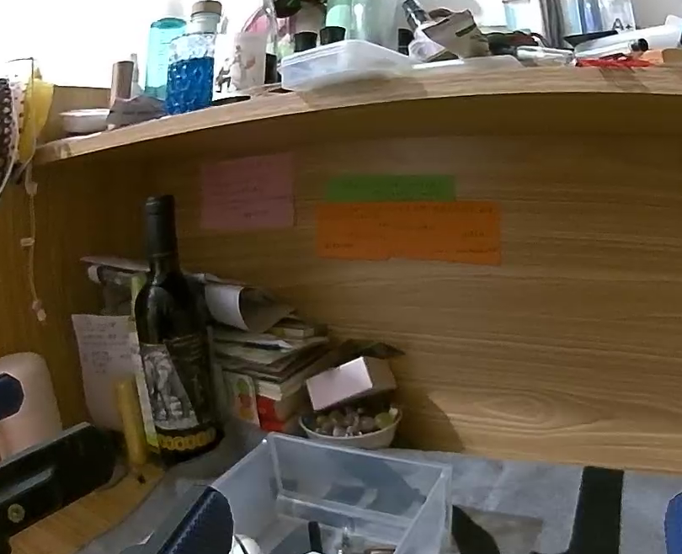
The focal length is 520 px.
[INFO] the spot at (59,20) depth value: 80.2 cm
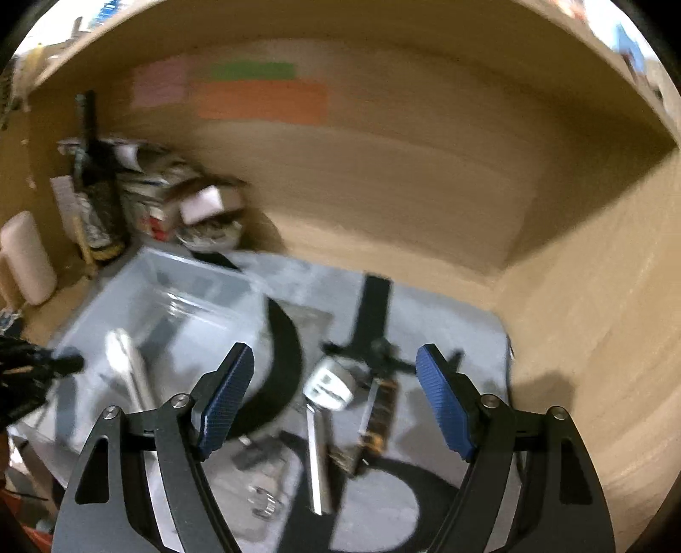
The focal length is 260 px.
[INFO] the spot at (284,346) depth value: 28.3 cm
